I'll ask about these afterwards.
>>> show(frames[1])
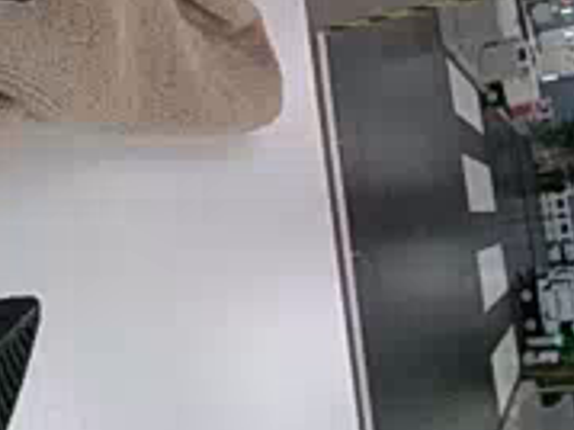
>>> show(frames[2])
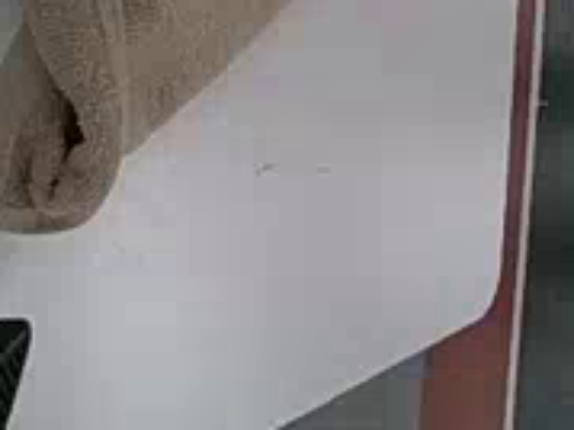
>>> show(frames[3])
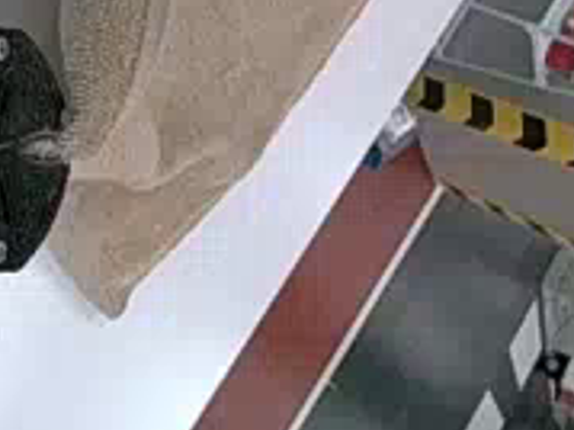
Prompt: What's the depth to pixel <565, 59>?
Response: ~2.067 metres.

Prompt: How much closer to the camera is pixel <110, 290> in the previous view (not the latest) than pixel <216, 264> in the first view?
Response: 0.133 metres.

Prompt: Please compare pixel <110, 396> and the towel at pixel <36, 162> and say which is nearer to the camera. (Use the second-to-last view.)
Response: The towel at pixel <36, 162>.

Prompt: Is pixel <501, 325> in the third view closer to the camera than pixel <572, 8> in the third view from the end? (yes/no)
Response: Yes.

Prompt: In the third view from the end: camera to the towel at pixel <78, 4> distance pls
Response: ~0.268 metres.

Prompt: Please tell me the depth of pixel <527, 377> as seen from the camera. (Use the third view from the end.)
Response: ~7.927 metres.

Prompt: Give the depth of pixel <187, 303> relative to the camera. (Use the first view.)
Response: ~0.383 metres.

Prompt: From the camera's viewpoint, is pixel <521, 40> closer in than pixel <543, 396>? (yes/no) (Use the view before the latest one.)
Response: Yes.

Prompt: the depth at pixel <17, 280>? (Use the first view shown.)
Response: ~0.278 metres.

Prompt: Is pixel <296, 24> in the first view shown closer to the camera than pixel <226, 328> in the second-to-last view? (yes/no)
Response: No.

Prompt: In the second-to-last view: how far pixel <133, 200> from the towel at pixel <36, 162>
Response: ~0.056 metres.

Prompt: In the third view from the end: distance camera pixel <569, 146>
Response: ~11.219 metres.

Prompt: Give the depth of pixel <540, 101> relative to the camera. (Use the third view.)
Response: ~2.233 metres.

